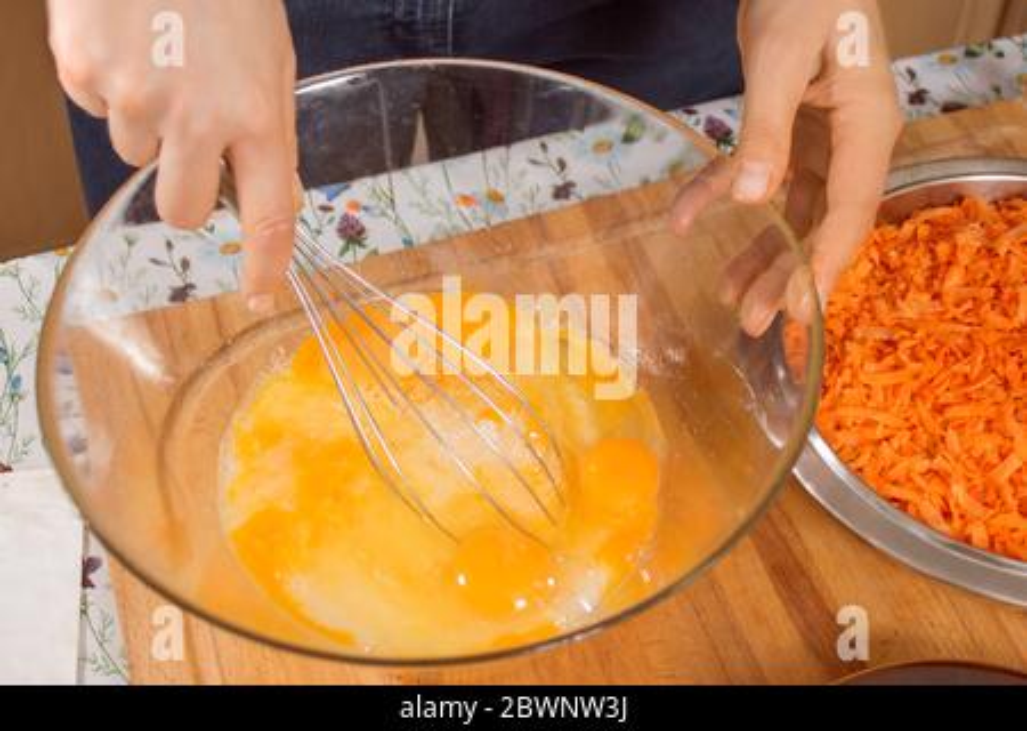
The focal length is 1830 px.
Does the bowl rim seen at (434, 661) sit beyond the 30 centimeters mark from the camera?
Yes
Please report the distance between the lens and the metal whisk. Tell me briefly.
The depth of the metal whisk is 65.7 centimeters.
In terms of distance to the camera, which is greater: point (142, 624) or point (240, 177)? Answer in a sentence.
Of point (142, 624) and point (240, 177), the more distant from the viewpoint is point (142, 624).
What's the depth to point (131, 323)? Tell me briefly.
Measured from the camera, point (131, 323) is 65.7 centimeters away.
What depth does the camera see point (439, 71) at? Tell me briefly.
Measured from the camera, point (439, 71) is 67.4 centimeters away.
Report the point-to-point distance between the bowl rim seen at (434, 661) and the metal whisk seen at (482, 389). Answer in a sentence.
The real-world distance between the bowl rim seen at (434, 661) and the metal whisk seen at (482, 389) is approximately 13.7 centimeters.
